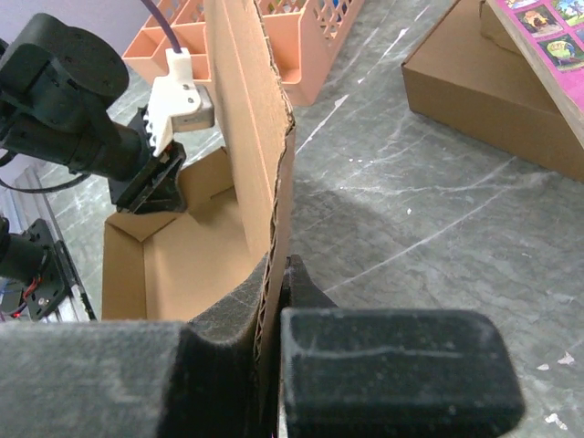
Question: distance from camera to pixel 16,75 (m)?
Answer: 0.243 meters

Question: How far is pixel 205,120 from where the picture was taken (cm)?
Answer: 33.7 centimeters

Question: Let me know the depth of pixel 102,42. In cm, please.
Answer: 27.5 centimeters

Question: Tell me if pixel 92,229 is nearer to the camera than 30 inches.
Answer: yes

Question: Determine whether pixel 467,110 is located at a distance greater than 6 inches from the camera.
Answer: yes

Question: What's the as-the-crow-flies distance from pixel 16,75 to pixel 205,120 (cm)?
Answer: 14.1 centimeters

